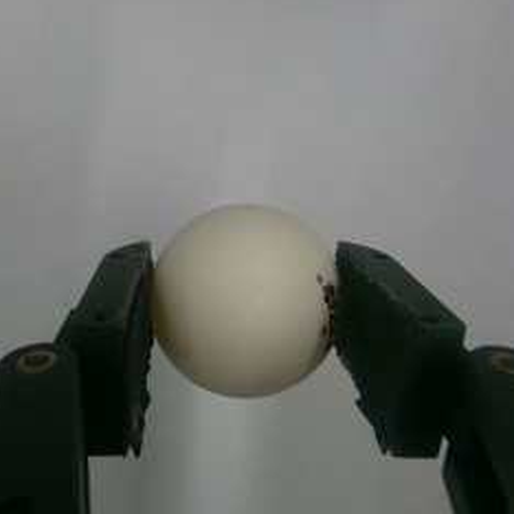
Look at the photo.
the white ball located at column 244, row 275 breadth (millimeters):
32
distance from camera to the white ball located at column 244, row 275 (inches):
3
